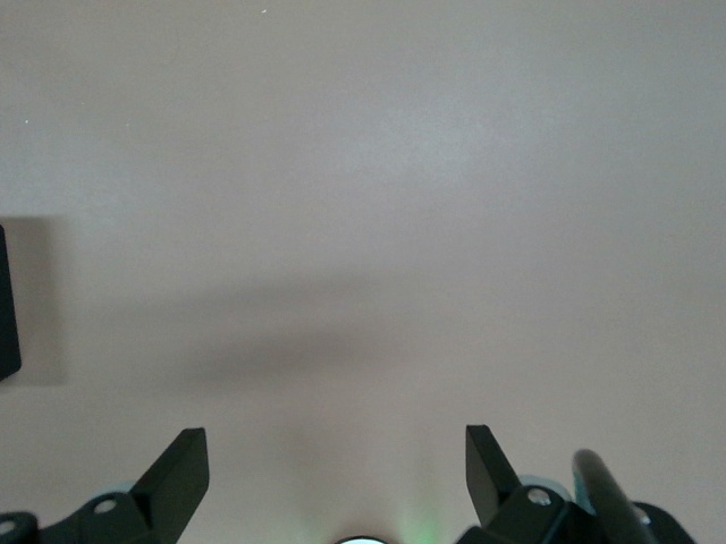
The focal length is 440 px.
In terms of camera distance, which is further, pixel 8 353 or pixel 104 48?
pixel 8 353

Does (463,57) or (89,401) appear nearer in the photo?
(463,57)

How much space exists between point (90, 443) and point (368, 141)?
2.084ft

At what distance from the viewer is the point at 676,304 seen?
2.084 ft

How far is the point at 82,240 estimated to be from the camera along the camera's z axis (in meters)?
0.637

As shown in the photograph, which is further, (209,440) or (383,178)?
(209,440)

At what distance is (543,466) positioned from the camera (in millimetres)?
678

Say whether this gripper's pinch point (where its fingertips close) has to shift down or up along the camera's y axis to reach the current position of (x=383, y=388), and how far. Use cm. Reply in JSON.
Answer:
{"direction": "down", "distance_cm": 11.3}

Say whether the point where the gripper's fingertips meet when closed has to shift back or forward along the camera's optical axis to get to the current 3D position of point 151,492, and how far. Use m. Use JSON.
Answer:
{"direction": "back", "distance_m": 0.050}

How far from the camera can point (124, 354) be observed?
0.663 metres

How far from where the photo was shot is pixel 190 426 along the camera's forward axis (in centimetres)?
67.9

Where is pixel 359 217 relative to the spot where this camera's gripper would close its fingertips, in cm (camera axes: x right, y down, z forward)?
(0.1, -14.0, 46.1)

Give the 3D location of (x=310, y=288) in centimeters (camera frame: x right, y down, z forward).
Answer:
(-8.1, 2.1, 64.2)

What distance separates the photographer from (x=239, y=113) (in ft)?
1.986

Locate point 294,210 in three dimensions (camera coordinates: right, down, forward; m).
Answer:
(-0.102, -0.090, 0.625)

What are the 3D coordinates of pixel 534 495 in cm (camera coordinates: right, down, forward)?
(4.4, 5.8, 11.3)

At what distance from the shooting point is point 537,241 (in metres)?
0.625

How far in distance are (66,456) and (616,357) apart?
0.866 meters

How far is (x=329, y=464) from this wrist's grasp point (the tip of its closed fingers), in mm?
576

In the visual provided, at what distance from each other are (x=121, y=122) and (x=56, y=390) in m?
0.421

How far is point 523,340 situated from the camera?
64.8 cm

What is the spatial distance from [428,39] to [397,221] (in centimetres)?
24.7

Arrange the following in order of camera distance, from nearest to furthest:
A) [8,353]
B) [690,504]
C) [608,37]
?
[608,37]
[8,353]
[690,504]

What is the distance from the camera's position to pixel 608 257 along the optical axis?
627mm

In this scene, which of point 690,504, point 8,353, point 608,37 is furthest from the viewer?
point 690,504

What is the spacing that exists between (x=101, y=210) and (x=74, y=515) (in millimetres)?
631

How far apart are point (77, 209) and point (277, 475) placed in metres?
0.501
